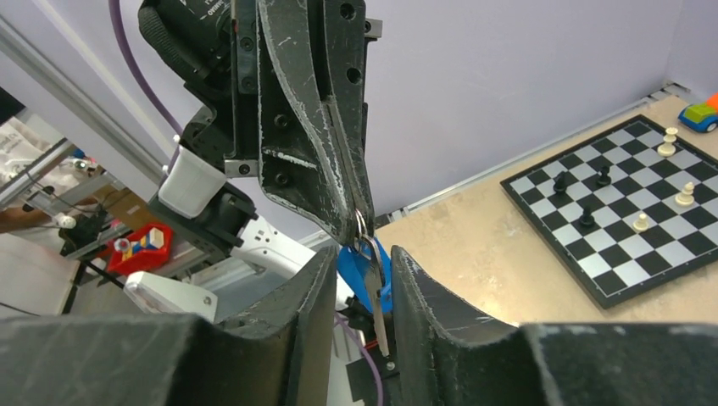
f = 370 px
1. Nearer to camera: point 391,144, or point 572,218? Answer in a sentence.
Point 572,218 is nearer the lens.
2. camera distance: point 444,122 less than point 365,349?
No
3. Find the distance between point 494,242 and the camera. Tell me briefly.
Somewhere near 71.1 cm.
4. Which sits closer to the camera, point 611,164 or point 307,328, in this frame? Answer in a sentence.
That's point 307,328.
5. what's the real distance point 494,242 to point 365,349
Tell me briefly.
31.8 cm
